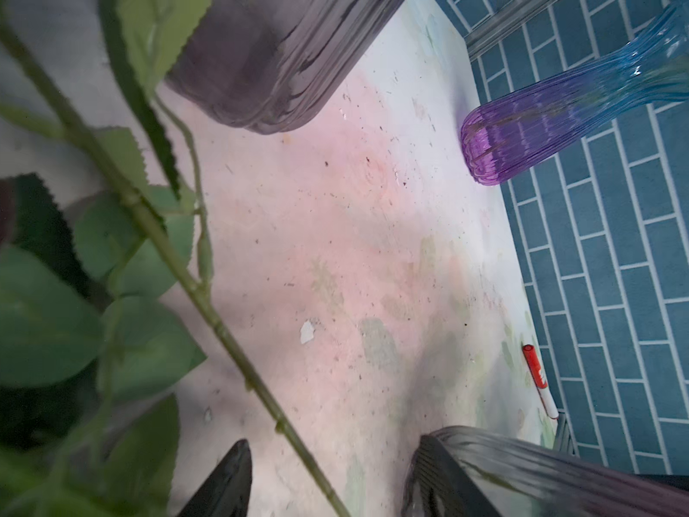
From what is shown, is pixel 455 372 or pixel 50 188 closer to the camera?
pixel 50 188

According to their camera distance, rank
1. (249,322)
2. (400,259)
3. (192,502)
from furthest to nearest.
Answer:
1. (400,259)
2. (249,322)
3. (192,502)

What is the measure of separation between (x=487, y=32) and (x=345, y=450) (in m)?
0.739

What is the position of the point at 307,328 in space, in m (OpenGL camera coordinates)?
(-0.020, -0.036, -0.155)

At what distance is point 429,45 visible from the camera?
1.385ft

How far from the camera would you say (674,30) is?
0.326 m

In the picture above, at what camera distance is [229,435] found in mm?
112

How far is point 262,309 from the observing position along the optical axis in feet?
0.449

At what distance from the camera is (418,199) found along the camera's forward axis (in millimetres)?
292

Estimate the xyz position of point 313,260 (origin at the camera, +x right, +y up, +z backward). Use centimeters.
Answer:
(-1.9, -0.2, -16.9)

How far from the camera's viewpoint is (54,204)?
0.089 metres

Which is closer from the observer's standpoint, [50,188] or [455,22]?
[50,188]

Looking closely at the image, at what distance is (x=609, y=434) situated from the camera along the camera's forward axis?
0.548 m

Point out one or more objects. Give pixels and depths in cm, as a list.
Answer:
- green stem (209, 313): 11.8 cm

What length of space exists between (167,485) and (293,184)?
0.141 meters

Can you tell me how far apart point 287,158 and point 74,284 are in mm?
119

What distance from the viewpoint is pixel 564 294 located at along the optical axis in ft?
1.917

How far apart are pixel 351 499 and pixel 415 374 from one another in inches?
3.75
